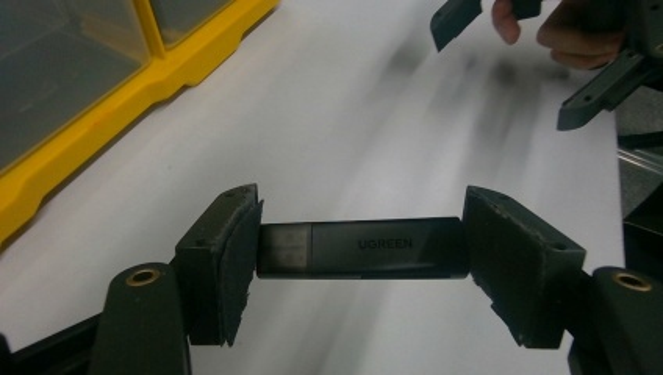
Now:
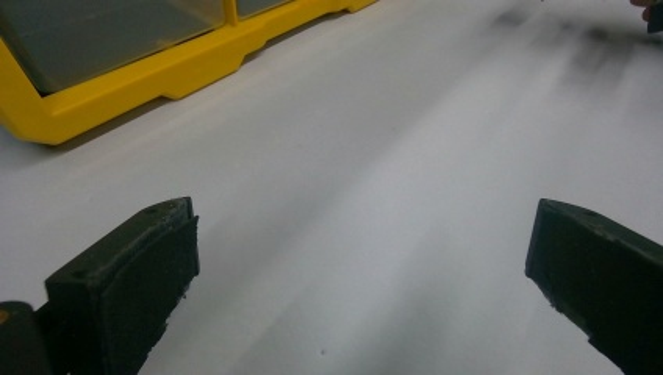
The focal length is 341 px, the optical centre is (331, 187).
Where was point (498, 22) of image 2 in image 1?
[392, 67]
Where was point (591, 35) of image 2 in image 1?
[500, 74]
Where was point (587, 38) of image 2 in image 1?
[496, 79]
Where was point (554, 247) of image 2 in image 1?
on the gripper
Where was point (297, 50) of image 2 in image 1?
[108, 185]
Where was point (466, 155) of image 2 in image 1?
[344, 355]
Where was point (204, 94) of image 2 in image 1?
out of view
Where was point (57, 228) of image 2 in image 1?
out of view
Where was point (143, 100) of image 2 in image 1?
out of view
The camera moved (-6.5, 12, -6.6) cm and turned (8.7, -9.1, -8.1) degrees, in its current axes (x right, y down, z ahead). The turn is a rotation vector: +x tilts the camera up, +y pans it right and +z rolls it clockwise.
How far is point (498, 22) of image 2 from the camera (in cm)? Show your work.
Same point in image 1: (392, 67)
Lens distortion: small
With the camera's turn undone = (392, 67) rotated by (-8.7, 9.1, 8.1) degrees = (459, 132)
Disparity in y = 132 - 22 = 110 px
Pixels from centre = 132 - 187 = -55 px
Depth = (focal length · move down - pixels from centre · move ahead) / disparity = (341 · 12 - (-55) · (-6.6)) / 110 = (4092 - 363) / 110 = 3729 / 110 = 33.9 cm
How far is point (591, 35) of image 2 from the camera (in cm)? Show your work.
Same point in image 1: (500, 74)
Lens distortion: small
With the camera's turn undone = (500, 74) rotated by (-8.7, 9.1, 8.1) degrees = (578, 151)
Disparity in y = 151 - 35 = 116 px
Pixels from centre = 151 - 187 = -36 px
Depth = (focal length · move down - pixels from centre · move ahead) / disparity = (341 · 12 - (-36) · (-6.6)) / 116 = (4092 - 237.6) / 116 = 3854.4 / 116 = 33.2 cm
